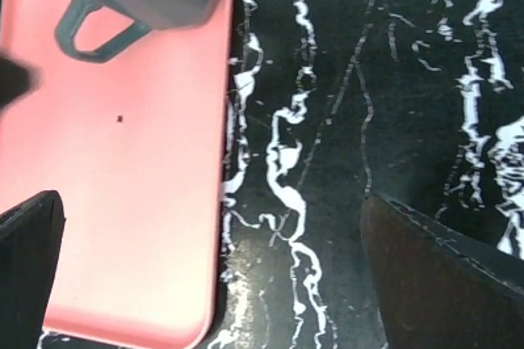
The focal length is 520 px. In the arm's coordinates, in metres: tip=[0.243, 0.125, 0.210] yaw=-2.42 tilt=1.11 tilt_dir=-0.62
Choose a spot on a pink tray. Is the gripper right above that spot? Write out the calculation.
Pink tray: at (122, 135)
Where the gripper would land: (346, 220)
Offset right in the picture: about -0.166 m
Offset up in the picture: about 0.069 m
Picture right, in the arm's axes = (cos(yaw), sin(yaw)) = (cos(-2.42), sin(-2.42)) = (-0.751, -0.661)
Picture up, in the arm's axes = (-sin(yaw), cos(yaw)) = (0.661, -0.751)
Move = offset right * picture right + offset up * picture up = -0.166 * (-0.751, -0.661) + 0.069 * (0.661, -0.751) = (0.170, 0.058) m
Goal = tip + move = (0.243, 0.125) + (0.170, 0.058) = (0.413, 0.183) m
Distance to move = sqrt(0.170^2 + 0.058^2) = 0.180 m
Lined up (within 0.02 m)? 0.180 >= 0.02, so no
